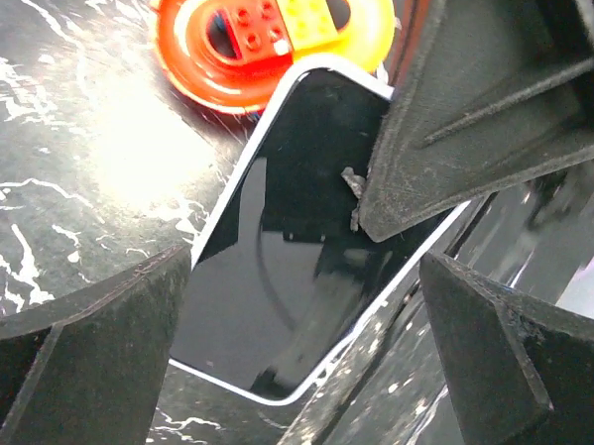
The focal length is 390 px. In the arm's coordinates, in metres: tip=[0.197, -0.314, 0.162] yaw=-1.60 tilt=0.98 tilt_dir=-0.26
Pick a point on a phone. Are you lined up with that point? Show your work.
Phone: at (283, 252)
Going straight down, the gripper lands at: (305, 257)
Error right in the image ≈ -0.010 m
Error up in the image ≈ 0.002 m
Image right, in the arm's axes = (cos(yaw), sin(yaw)) = (cos(-1.60), sin(-1.60)) = (-0.029, -1.000)
Image up, in the arm's axes = (-sin(yaw), cos(yaw)) = (1.000, -0.029)
Move = error right * image right + error up * image up = -0.010 * (-0.029, -1.000) + 0.002 * (1.000, -0.029) = (0.002, 0.010) m
New position = tip + move = (0.197, -0.314) + (0.002, 0.010) = (0.199, -0.304) m
Length of the move = sqrt(0.002^2 + 0.010^2) = 0.010 m
Lined up (within 0.02 m)? 0.010 < 0.02, so yes
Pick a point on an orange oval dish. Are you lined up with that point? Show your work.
Orange oval dish: at (183, 63)
Going straight down, the gripper lands at: (305, 257)
Error right in the image ≈ -0.047 m
Error up in the image ≈ 0.107 m
Image right, in the arm's axes = (cos(yaw), sin(yaw)) = (cos(-1.60), sin(-1.60)) = (-0.029, -1.000)
Image up, in the arm's axes = (-sin(yaw), cos(yaw)) = (1.000, -0.029)
Move = error right * image right + error up * image up = -0.047 * (-0.029, -1.000) + 0.107 * (1.000, -0.029) = (0.108, 0.044) m
New position = tip + move = (0.197, -0.314) + (0.108, 0.044) = (0.305, -0.270) m
Length of the move = sqrt(0.108^2 + 0.044^2) = 0.117 m
Lined up (within 0.02 m)? 0.117 >= 0.02, so no
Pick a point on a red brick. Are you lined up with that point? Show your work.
Red brick: at (253, 31)
Going straight down, the gripper lands at: (305, 257)
Error right in the image ≈ -0.008 m
Error up in the image ≈ 0.131 m
Image right, in the arm's axes = (cos(yaw), sin(yaw)) = (cos(-1.60), sin(-1.60)) = (-0.029, -1.000)
Image up, in the arm's axes = (-sin(yaw), cos(yaw)) = (1.000, -0.029)
Move = error right * image right + error up * image up = -0.008 * (-0.029, -1.000) + 0.131 * (1.000, -0.029) = (0.131, 0.004) m
New position = tip + move = (0.197, -0.314) + (0.131, 0.004) = (0.328, -0.310) m
Length of the move = sqrt(0.131^2 + 0.004^2) = 0.131 m
Lined up (within 0.02 m)? 0.131 >= 0.02, so no
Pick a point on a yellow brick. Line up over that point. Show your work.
Yellow brick: at (305, 11)
Going straight down, the gripper lands at: (305, 257)
Error right in the image ≈ 0.025 m
Error up in the image ≈ 0.149 m
Image right, in the arm's axes = (cos(yaw), sin(yaw)) = (cos(-1.60), sin(-1.60)) = (-0.029, -1.000)
Image up, in the arm's axes = (-sin(yaw), cos(yaw)) = (1.000, -0.029)
Move = error right * image right + error up * image up = 0.025 * (-0.029, -1.000) + 0.149 * (1.000, -0.029) = (0.148, -0.029) m
New position = tip + move = (0.197, -0.314) + (0.148, -0.029) = (0.345, -0.343) m
Length of the move = sqrt(0.148^2 + (-0.029)^2) = 0.151 m
Lined up already (within 0.02 m)? 0.151 >= 0.02, so no
